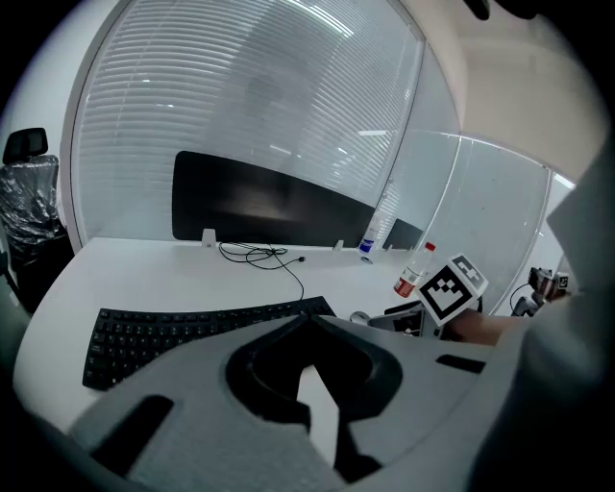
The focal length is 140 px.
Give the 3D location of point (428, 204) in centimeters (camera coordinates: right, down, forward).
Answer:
(114.0, -39.3, 110.3)

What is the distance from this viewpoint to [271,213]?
438mm

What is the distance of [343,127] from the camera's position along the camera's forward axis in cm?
43.7

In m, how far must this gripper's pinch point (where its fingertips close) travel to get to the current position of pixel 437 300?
0.16

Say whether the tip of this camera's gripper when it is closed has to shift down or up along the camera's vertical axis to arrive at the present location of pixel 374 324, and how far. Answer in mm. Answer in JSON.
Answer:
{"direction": "down", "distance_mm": 94}

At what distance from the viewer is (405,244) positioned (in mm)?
1156

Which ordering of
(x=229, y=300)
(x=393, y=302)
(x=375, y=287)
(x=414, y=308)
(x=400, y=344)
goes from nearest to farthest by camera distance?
1. (x=400, y=344)
2. (x=414, y=308)
3. (x=229, y=300)
4. (x=393, y=302)
5. (x=375, y=287)

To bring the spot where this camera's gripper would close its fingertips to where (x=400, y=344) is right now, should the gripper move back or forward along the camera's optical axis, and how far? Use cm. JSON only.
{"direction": "back", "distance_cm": 5.5}

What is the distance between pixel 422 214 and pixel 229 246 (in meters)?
1.52

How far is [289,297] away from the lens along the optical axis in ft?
1.07

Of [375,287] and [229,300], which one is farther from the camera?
[375,287]

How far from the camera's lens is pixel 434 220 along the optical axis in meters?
1.37

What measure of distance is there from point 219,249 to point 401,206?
3.377ft

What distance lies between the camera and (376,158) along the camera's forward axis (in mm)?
576

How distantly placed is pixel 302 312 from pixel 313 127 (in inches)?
21.07

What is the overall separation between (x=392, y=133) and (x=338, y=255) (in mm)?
669

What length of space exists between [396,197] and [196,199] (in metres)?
0.96

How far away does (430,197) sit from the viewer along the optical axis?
3.544 feet

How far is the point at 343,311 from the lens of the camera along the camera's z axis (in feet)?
1.10

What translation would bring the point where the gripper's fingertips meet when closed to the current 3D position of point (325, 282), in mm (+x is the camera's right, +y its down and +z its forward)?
(47, 58, 314)

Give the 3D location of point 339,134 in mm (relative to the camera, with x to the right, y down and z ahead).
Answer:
(119, -408, 444)

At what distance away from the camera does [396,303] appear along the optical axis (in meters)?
0.44

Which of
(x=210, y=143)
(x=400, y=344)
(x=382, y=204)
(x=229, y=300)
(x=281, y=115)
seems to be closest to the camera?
(x=400, y=344)

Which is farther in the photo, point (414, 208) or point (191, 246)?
point (414, 208)

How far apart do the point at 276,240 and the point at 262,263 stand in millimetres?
116

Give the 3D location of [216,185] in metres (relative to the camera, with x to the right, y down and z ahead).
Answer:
(-0.230, -0.153, 0.320)

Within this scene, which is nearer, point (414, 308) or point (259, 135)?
point (414, 308)
